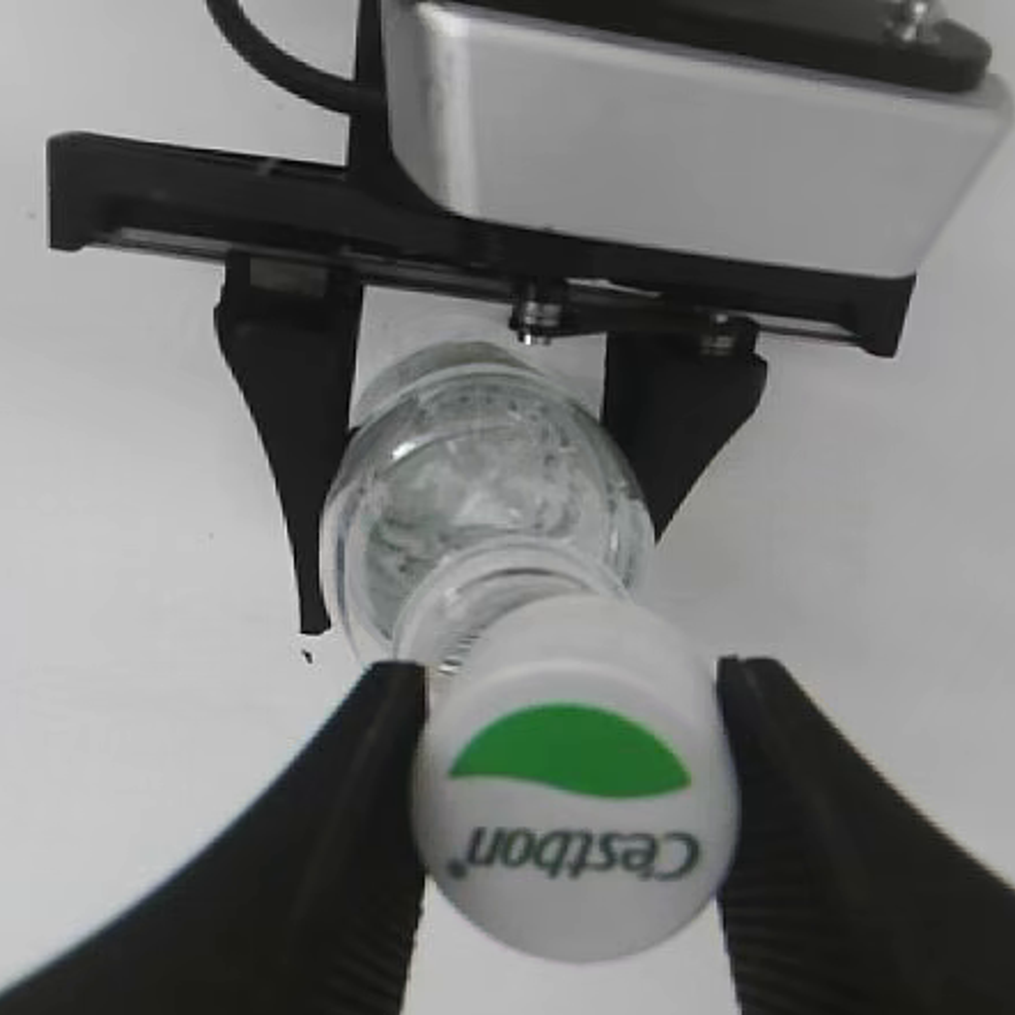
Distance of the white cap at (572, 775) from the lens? 10.1cm
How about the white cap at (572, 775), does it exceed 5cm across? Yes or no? no
